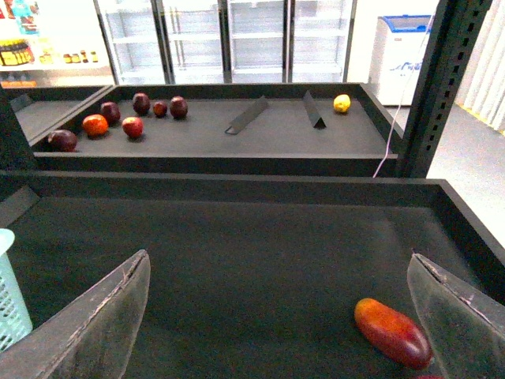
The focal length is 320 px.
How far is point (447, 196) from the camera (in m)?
0.720
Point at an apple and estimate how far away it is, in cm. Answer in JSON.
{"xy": [132, 127], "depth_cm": 112.1}
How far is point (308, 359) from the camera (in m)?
0.475
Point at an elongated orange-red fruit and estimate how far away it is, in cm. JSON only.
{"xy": [392, 332], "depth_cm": 46.3}
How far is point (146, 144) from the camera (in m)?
1.093
